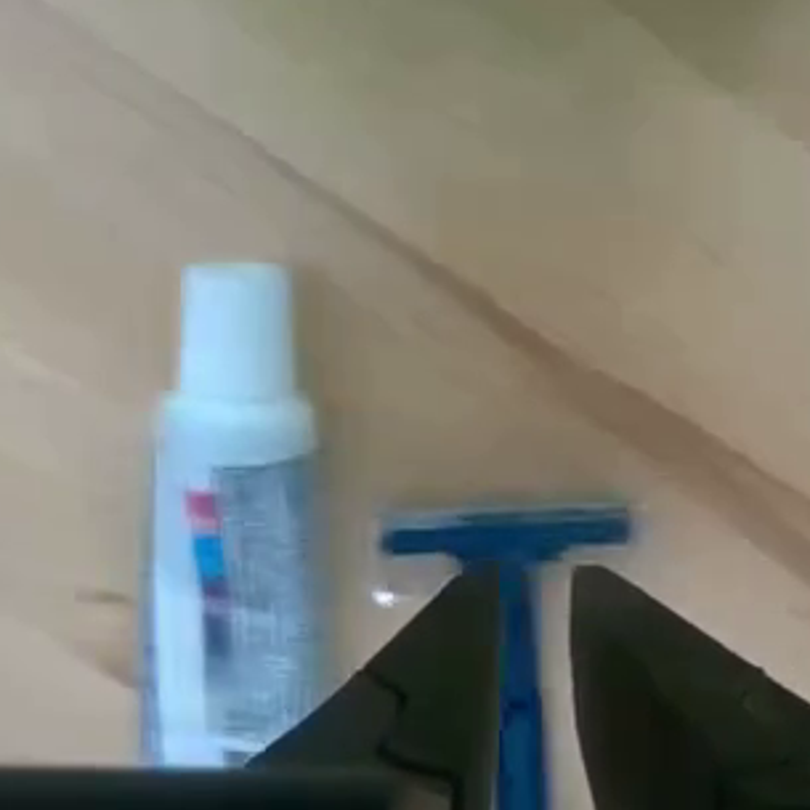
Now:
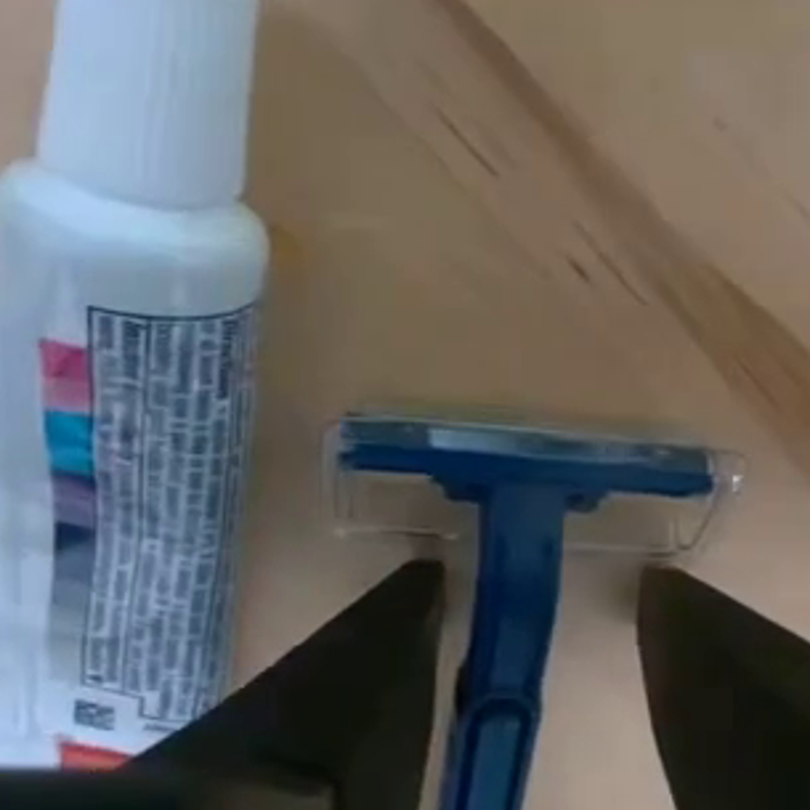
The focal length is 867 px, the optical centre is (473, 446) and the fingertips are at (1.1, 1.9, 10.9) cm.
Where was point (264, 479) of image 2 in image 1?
[335, 569]
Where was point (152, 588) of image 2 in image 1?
[270, 653]
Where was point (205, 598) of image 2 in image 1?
[304, 657]
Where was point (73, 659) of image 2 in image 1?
[219, 714]
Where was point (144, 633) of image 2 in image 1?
[266, 687]
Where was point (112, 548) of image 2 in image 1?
[242, 626]
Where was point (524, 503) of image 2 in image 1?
[509, 561]
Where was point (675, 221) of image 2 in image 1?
[577, 355]
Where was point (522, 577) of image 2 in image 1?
[513, 613]
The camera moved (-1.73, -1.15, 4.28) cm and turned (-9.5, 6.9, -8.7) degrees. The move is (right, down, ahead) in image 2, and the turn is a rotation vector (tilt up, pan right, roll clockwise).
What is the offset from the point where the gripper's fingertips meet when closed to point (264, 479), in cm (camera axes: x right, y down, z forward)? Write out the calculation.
In image 1: (335, 569)
Lens distortion: small
Corrected for the turn = (335, 569) rotated by (9.5, -6.9, 8.7) degrees = (220, 395)
Disparity in y = 395 - 479 = -84 px
Pixels from centre = 395 - 446 = -51 px
Depth = (focal length * move down - pixels from centre * move ahead) / disparity = (867 * (-1.15) - (-51) * 4.28) / (-84) = (-997.05 - (-218.28)) / (-84) = -778.77 / (-84) = 9.3 cm
Right of the camera = (x - centre x) * depth / focal length = (264 - 473) * 9.3 / 867 = -2.2 cm
Down from the camera = (y - centre y) * depth / focal length = (479 - 446) * 9.3 / 867 = 0.4 cm
From the fingertips = (right, down, depth) - fingertips = (-2.2, 0.4, 9.3) - (1.1, 1.9, 10.9) = (-3.3, -1.5, -1.6) cm
Would closing now pinch that exact spot? no
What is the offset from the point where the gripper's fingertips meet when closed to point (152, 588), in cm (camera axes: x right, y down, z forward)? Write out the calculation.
In image 1: (270, 653)
Lens distortion: small
Corrected for the turn = (270, 653) rotated by (9.5, -6.9, 8.7) degrees = (143, 470)
Disparity in y = 470 - 588 = -118 px
Pixels from centre = 470 - 446 = 24 px
Depth = (focal length * move down - pixels from centre * move ahead) / disparity = (867 * (-1.15) - 24 * 4.28) / (-118) = (-997.05 - 102.72) / (-118) = -1099.77 / (-118) = 9.3 cm
Right of the camera = (x - centre x) * depth / focal length = (152 - 473) * 9.3 / 867 = -3.4 cm
Down from the camera = (y - centre y) * depth / focal length = (588 - 446) * 9.3 / 867 = 1.5 cm
From the fingertips = (right, down, depth) - fingertips = (-3.4, 1.5, 9.3) - (1.1, 1.9, 10.9) = (-4.5, -0.4, -1.6) cm
Would closing now pinch that exact spot? maybe
